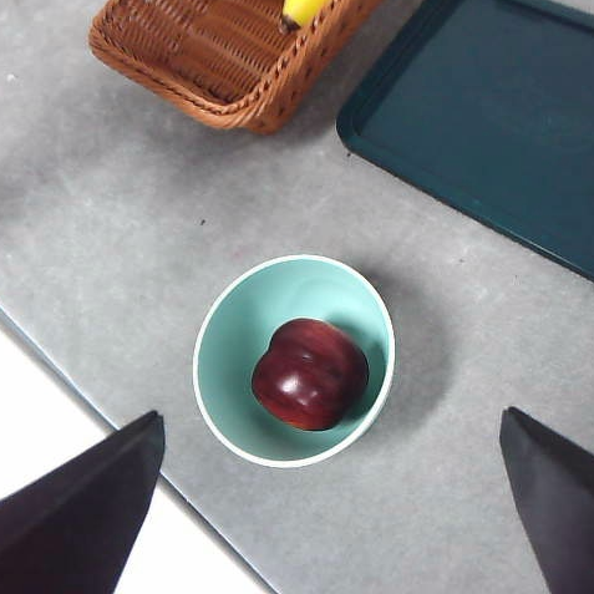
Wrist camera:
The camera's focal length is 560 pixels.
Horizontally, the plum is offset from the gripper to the left.
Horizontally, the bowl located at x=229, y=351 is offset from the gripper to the left.
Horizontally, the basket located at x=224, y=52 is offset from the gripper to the left.
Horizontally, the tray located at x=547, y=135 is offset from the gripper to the right.
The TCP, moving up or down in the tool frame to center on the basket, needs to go 8.9 cm up.
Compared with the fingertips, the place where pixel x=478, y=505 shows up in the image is lower.
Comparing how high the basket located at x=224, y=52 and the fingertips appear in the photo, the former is higher.
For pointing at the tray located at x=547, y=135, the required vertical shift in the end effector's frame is up.
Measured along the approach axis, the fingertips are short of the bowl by 20.4 cm.
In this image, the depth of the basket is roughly 46.7 cm.
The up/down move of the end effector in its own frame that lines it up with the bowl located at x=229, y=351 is 8.6 cm down.
